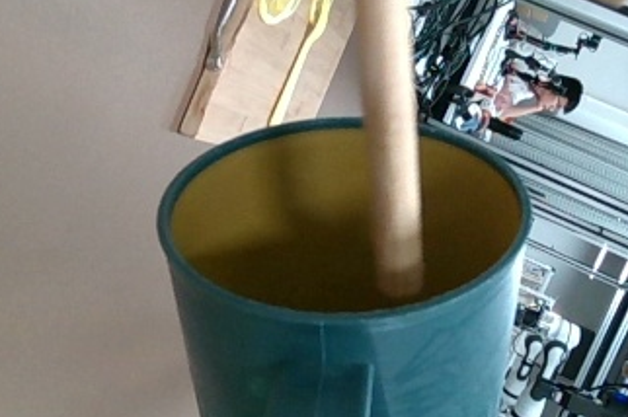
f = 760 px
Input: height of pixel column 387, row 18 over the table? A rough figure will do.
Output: 26 centimetres
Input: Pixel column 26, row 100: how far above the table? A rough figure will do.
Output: 0 centimetres
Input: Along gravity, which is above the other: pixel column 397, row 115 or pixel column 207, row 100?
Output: Pixel column 397, row 115
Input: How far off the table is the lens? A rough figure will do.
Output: 29 centimetres
